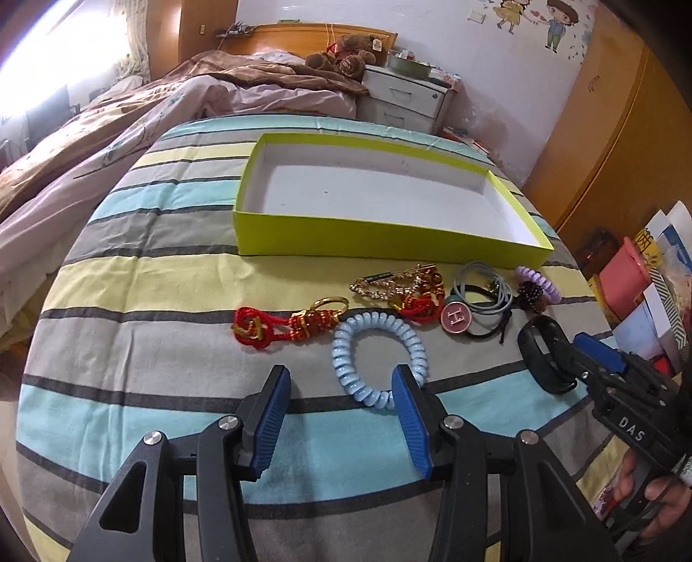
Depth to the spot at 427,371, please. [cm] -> That's 14.2cm.
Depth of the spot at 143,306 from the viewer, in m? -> 0.129m or so.
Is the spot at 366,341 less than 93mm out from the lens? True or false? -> false
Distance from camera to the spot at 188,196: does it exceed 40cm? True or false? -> false
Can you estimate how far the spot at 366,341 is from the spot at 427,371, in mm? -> Roughly 39mm in a straight line.
